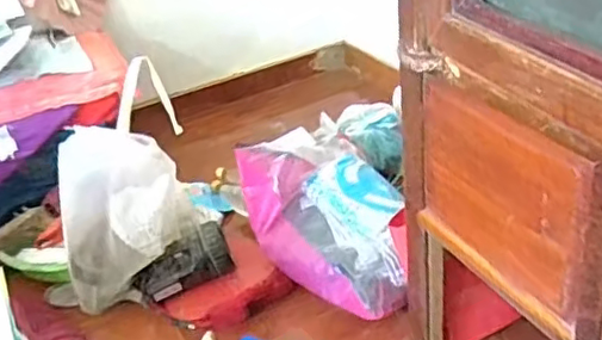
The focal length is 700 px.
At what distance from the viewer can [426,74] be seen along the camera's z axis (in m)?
0.892

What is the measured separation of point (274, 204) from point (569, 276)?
72.9cm

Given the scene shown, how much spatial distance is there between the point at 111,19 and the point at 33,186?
57.9 cm

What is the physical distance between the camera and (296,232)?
1358 millimetres

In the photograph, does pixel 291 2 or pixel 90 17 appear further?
pixel 291 2

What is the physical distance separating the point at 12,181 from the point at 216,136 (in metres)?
0.688

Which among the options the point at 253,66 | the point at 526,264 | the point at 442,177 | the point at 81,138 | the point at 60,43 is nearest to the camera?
the point at 526,264

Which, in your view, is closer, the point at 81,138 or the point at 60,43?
the point at 81,138

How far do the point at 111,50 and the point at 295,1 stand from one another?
838 mm

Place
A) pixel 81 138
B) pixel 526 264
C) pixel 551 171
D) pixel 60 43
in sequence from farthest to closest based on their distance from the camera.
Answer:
pixel 60 43 → pixel 81 138 → pixel 526 264 → pixel 551 171

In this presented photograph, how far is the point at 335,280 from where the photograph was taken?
1.273 metres

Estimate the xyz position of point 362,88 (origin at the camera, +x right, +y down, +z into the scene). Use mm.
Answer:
(207, -271, 2346)

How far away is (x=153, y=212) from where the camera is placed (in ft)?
4.214

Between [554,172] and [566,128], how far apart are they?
70 mm

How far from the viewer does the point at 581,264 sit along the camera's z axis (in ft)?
2.395

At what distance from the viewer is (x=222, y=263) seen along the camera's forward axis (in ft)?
4.571

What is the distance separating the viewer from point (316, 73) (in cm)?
229.2

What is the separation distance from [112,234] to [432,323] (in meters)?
0.587

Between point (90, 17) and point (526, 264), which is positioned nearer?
point (526, 264)

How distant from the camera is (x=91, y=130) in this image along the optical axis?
4.135ft

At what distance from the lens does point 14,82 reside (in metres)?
1.455

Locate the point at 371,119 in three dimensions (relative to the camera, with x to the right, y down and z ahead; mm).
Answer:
(179, -128, 1789)

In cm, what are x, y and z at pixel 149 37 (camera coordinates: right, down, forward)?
(-42.8, -37.4, 198.8)
